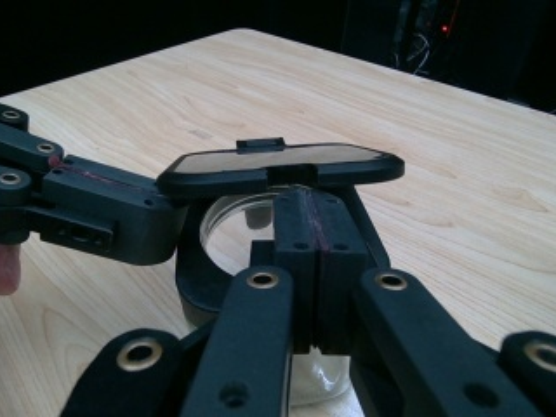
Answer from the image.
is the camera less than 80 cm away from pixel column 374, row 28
Nope.
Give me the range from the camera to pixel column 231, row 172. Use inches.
4.7
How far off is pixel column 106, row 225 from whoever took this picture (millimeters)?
108
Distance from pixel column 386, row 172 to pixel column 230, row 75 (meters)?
0.388
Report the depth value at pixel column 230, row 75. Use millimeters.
468
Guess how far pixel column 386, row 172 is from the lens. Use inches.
4.9
